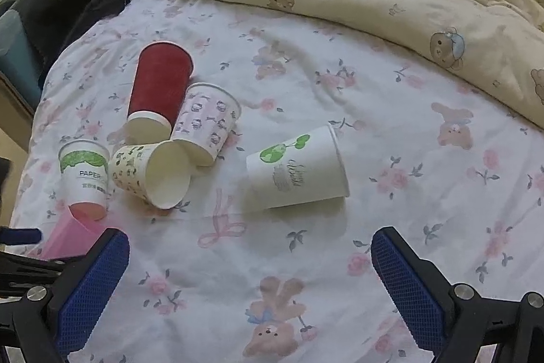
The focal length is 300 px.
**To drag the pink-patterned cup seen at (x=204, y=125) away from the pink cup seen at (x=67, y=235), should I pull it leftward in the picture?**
No.

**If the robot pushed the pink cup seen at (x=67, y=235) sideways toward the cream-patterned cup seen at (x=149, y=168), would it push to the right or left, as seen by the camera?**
Right.

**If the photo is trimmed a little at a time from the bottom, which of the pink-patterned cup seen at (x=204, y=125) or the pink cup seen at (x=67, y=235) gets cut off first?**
The pink cup.

